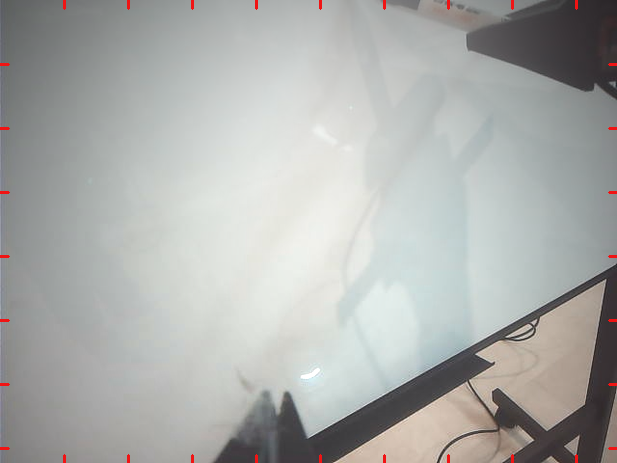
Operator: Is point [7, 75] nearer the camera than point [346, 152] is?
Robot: Yes
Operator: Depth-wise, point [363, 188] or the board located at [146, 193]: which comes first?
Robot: board located at [146, 193]
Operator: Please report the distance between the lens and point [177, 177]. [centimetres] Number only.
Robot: 32.7
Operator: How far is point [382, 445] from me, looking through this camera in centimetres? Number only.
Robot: 121.3
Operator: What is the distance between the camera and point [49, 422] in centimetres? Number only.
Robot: 36.2
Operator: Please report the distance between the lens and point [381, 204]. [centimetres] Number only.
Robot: 41.9
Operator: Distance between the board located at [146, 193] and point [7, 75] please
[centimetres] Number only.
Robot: 10.7
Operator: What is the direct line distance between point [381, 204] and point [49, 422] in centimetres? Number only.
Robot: 34.2
